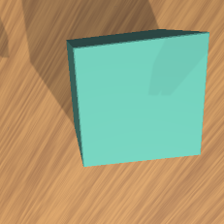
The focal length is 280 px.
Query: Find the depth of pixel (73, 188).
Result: 15.2 cm
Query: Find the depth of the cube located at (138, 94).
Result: 9.7 cm
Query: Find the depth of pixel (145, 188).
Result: 16.1 cm
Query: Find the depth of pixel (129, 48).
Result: 9.2 cm
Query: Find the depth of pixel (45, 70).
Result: 12.9 cm
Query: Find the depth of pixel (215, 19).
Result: 14.0 cm
